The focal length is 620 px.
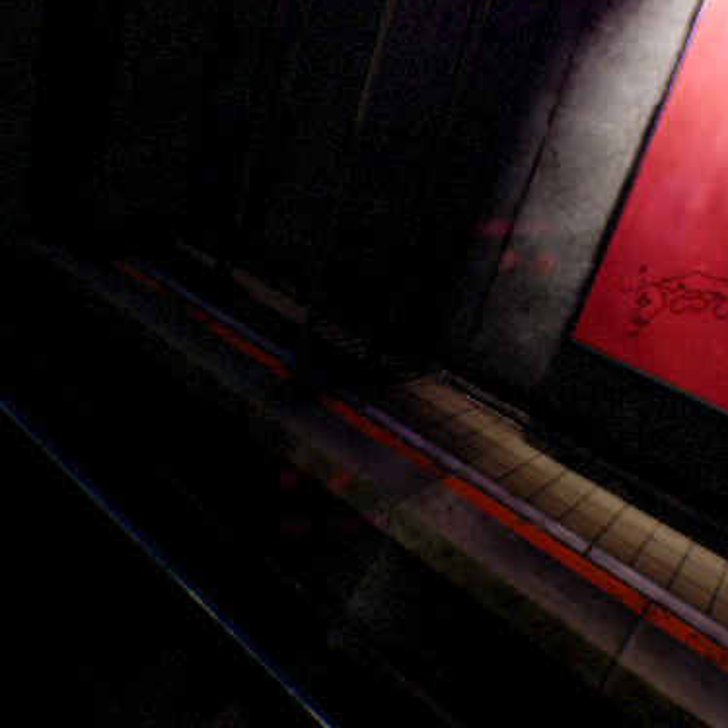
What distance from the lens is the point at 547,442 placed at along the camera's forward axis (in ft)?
23.1

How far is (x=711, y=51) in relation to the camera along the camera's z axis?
5.04 meters

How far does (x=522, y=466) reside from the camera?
6.35 metres

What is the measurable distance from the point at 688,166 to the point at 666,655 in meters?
4.07

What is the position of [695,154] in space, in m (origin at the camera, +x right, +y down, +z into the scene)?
(2.97, -1.87, 5.22)

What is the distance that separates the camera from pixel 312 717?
4283mm

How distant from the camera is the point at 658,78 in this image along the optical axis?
5924mm

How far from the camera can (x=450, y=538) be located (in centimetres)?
494

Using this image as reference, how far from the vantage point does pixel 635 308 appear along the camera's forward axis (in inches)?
226

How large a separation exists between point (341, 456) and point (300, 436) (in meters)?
0.45

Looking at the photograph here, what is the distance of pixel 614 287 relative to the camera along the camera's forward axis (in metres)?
5.84

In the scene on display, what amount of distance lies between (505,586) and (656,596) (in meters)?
1.35

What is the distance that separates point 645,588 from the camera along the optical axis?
16.2 ft

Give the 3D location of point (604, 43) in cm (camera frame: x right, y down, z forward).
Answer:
(252, -335, 621)

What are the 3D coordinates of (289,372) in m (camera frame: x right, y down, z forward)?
(-0.79, 0.09, 6.99)
